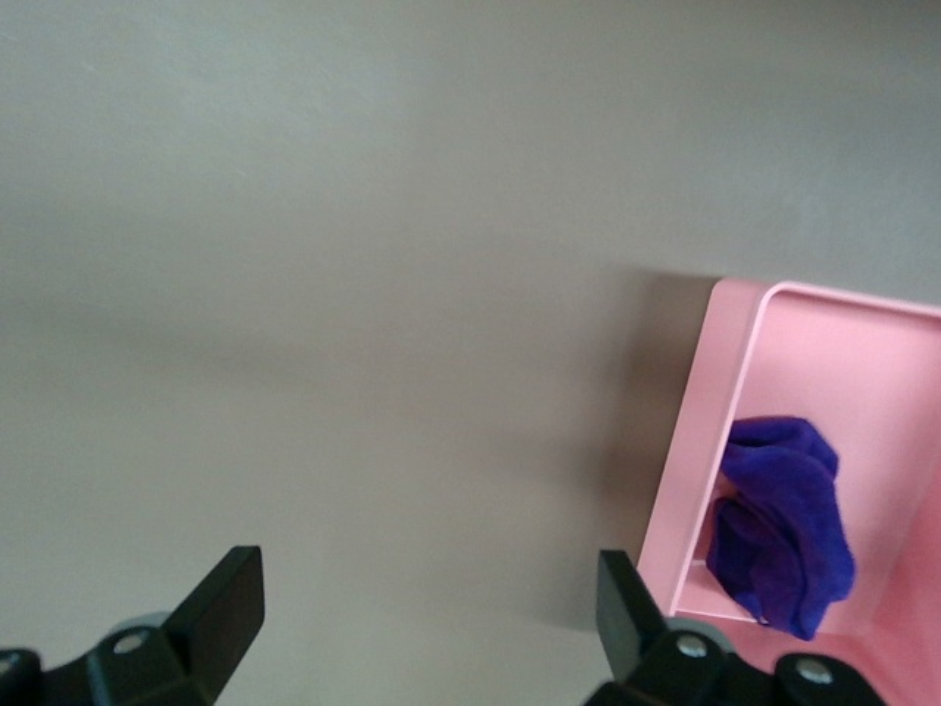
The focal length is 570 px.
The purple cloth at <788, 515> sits 0.36m from the gripper's fingertips.
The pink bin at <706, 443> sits 0.29m from the gripper's fingertips.
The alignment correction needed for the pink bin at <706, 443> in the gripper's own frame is 0.18m right and 0.03m down.
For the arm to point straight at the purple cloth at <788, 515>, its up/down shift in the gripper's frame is 0.09m down.
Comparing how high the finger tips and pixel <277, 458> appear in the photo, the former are lower.
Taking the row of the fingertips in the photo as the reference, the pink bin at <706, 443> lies above it.
